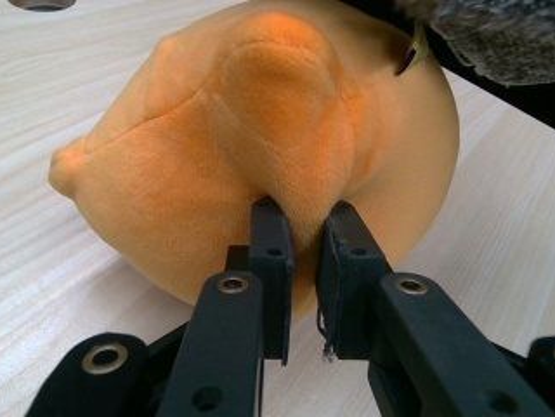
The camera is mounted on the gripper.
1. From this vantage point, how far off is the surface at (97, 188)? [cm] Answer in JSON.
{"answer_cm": 10.9}
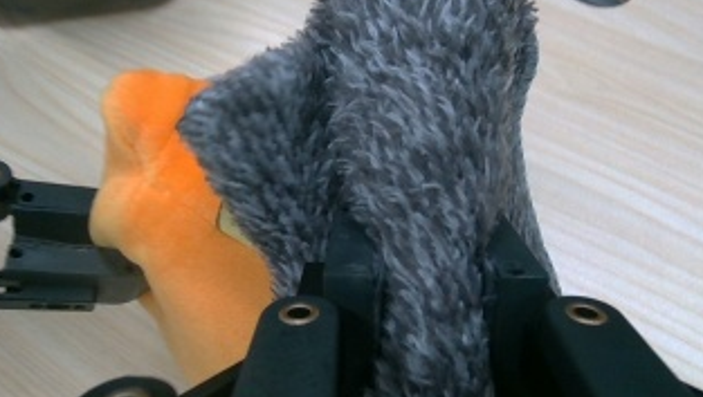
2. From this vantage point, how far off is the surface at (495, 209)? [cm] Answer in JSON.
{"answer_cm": 8.3}
